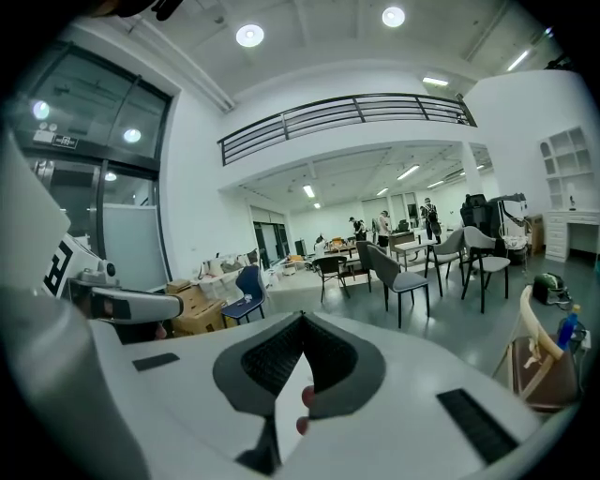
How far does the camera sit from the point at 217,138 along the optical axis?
9.676ft

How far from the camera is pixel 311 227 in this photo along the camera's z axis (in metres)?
6.16

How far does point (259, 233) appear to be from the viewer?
5.01 metres

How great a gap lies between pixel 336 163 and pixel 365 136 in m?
1.18

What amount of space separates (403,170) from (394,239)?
246.9 centimetres

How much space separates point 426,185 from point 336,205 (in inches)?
166.22

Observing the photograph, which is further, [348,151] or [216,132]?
[216,132]

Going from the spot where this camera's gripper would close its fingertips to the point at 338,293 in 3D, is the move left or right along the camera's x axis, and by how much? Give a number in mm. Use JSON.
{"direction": "right", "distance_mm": 652}

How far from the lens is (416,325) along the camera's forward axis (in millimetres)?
1101

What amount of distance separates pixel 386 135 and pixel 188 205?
156.41 inches

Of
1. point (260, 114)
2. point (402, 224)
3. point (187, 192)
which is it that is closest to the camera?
point (187, 192)

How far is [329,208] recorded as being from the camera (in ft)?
19.60

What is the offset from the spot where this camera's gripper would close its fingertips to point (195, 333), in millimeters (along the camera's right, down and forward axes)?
(-1241, 1052, 1134)

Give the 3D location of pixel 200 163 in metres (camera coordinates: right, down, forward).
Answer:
(-2.157, -1.594, 2.409)

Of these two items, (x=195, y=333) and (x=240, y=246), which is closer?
(x=195, y=333)

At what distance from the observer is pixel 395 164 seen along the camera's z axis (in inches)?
142.78

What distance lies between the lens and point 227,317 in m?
1.59

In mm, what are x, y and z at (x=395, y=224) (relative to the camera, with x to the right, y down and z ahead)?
(3988, -618, 5447)

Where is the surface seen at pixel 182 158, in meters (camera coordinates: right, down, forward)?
(-2.246, -1.502, 1.972)

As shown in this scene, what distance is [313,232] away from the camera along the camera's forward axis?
6167mm

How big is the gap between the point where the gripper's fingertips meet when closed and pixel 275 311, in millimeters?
2427

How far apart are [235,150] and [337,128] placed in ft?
7.81

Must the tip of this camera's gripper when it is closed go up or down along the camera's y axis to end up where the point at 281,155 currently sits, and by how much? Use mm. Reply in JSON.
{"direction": "up", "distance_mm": 1738}

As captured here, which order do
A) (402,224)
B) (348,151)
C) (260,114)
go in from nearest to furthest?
(348,151)
(260,114)
(402,224)

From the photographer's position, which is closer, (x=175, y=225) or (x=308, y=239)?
(x=175, y=225)

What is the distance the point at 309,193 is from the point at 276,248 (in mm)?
2792

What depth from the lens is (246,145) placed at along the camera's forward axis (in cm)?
289.1
